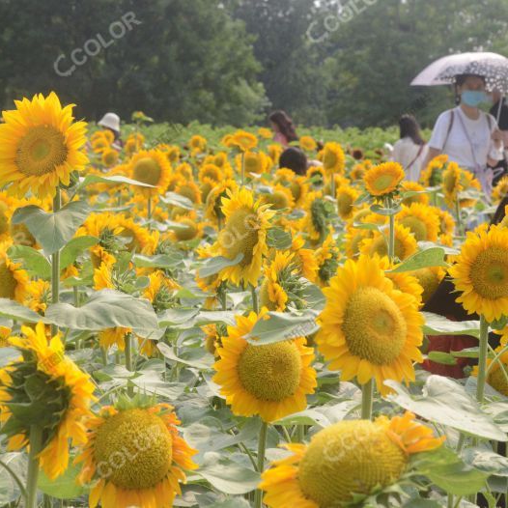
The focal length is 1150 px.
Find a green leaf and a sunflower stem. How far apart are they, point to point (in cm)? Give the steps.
Green leaf: pixel (447, 407), depth ≈ 205.9 cm
Sunflower stem: pixel (55, 259), depth ≈ 243.0 cm
Offset in the image plane ≈ 77.4 cm
Depth offset = 243.0 − 205.9 = 37.1 cm
Distance = √(offset in the image plane² + depth offset²) = √(77.4² + 37.1²) = 85.8 cm
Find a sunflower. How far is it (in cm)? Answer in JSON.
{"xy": [45, 401], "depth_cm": 189.7}
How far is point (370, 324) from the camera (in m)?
1.995
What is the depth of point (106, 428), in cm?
199.3
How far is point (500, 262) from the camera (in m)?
2.453
